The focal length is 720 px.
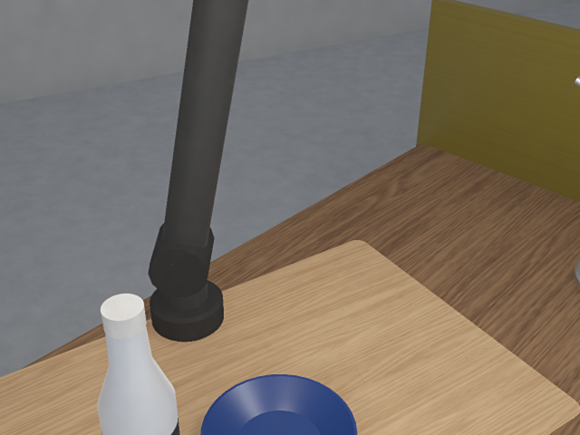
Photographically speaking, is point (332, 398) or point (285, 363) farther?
point (285, 363)

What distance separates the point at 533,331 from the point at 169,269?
427 mm

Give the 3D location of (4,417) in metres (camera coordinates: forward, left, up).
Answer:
(0.728, 0.287, -0.200)

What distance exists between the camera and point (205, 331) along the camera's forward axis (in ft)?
2.685

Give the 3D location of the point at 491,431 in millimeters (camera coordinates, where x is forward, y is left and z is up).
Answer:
(713, -200, -212)

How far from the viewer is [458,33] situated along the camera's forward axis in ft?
3.684

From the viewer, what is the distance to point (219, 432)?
0.695 m

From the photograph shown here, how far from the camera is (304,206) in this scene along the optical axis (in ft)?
7.655

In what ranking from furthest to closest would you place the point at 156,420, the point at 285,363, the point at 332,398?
1. the point at 285,363
2. the point at 332,398
3. the point at 156,420

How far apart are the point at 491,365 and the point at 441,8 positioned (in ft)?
1.946

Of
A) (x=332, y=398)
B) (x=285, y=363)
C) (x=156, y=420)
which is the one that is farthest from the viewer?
(x=285, y=363)

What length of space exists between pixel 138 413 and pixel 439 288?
48.3cm

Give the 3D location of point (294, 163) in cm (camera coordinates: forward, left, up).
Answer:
(257.9, -1.8, 19.2)

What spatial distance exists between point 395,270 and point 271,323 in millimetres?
191

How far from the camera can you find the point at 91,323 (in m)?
1.846

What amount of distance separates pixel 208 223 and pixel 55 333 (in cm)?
118.9

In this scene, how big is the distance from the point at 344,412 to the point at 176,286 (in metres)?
0.225

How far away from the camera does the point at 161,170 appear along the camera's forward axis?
8.297 feet

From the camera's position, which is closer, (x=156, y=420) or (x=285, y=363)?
(x=156, y=420)

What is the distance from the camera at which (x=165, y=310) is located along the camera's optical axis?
815mm

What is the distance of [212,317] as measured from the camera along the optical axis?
81.7cm

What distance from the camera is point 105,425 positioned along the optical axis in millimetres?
546
